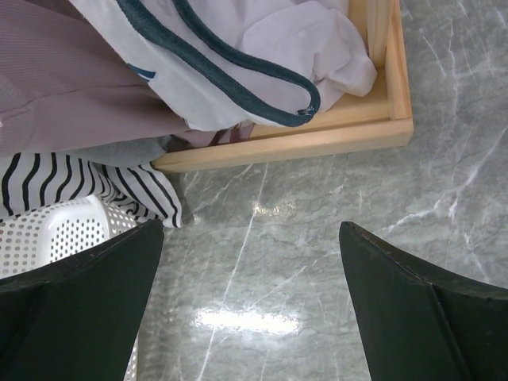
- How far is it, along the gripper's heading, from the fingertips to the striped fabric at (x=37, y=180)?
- approx. 9.9 centimetres
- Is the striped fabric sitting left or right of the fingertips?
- left
